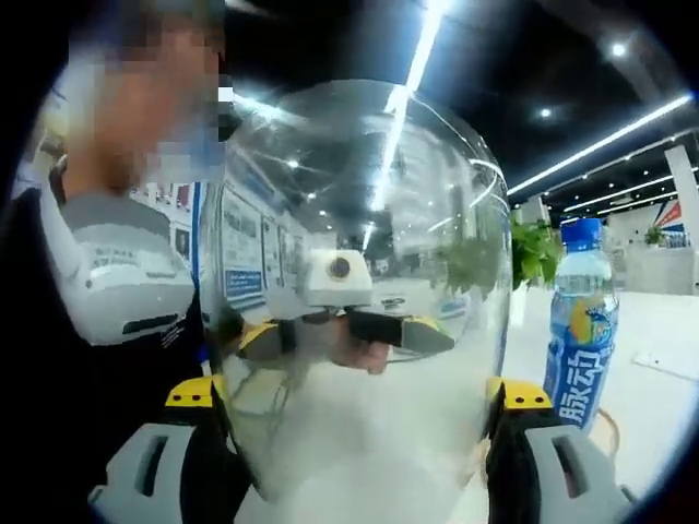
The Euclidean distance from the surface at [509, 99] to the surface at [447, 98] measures 0.82 m.
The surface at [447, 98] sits 2.03 m from the camera.
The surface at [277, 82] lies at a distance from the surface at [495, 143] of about 3.05 m.
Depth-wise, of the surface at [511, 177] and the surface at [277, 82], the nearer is the surface at [277, 82].
